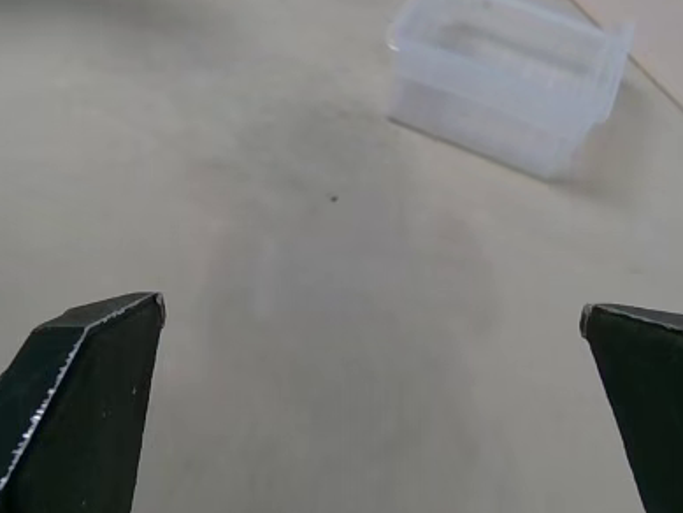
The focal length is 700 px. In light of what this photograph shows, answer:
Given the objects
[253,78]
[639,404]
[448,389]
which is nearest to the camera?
[639,404]

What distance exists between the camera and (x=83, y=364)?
71 millimetres

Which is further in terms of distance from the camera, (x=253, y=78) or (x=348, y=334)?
(x=253, y=78)

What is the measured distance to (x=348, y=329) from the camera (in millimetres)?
256

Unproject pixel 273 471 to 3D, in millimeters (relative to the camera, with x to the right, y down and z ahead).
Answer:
(-22, 67, 218)

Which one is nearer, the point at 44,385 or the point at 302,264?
the point at 44,385

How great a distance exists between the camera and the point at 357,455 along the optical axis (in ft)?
0.738

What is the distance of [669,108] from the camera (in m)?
0.372

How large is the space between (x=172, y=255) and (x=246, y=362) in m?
0.054

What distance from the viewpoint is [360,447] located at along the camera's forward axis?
227 mm

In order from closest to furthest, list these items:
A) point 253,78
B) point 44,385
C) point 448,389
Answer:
point 44,385 < point 448,389 < point 253,78

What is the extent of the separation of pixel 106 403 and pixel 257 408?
0.156 metres

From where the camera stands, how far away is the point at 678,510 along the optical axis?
8.2 centimetres

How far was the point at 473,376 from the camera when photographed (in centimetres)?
25.0

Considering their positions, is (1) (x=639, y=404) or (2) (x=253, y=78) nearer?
(1) (x=639, y=404)

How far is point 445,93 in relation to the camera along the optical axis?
12.27 inches

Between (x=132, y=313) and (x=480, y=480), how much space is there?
0.163m

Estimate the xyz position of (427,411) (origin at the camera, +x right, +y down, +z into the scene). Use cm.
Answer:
(2.9, 5.3, 23.8)

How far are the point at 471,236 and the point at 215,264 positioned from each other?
0.108 meters

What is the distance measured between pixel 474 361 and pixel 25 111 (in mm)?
217

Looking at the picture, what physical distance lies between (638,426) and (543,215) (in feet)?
0.742

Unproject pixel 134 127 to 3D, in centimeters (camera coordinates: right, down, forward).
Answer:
(-9.2, -5.7, 30.3)

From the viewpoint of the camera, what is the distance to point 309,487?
21.6 cm
